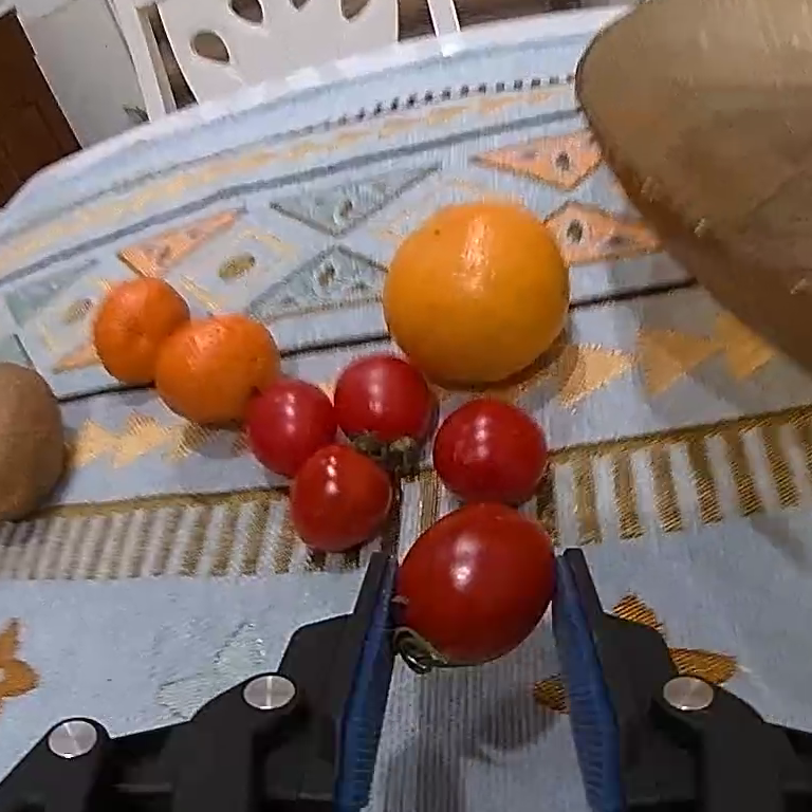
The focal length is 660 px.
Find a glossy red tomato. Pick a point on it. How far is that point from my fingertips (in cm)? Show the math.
Where the fingertips would meet: pixel (472, 592), depth ≈ 12.9 cm
Glossy red tomato: pixel (476, 583), depth ≈ 10.9 cm
Ahead = object depth − fingertip depth = 10.9 − 12.9 = -2.0 cm
Right of the fingertips ≈ 0.0 cm
Down from the fingertips ≈ -0.7 cm
Distance = √(ahead² + right² + down²) = √((-2.0)² + 0.0² + (-0.7)²) = 2.1 cm
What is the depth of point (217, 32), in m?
0.604
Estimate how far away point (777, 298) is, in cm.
11.2
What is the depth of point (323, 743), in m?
0.072
